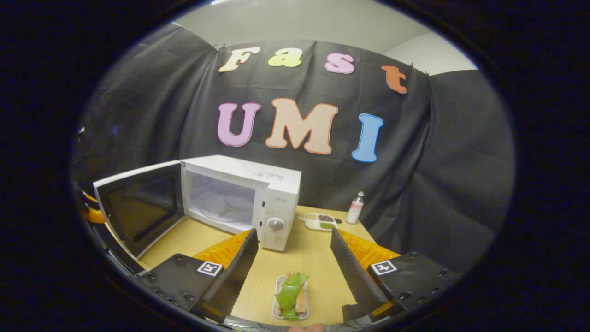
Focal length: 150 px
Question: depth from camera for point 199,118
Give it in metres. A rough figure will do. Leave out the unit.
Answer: 0.77

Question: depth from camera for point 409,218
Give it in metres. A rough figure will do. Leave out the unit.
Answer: 0.69

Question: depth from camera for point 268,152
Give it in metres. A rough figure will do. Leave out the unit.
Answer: 0.81

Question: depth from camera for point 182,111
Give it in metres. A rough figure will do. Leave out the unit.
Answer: 0.71

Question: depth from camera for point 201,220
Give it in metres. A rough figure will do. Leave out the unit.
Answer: 0.45

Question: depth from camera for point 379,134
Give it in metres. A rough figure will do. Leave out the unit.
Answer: 0.77

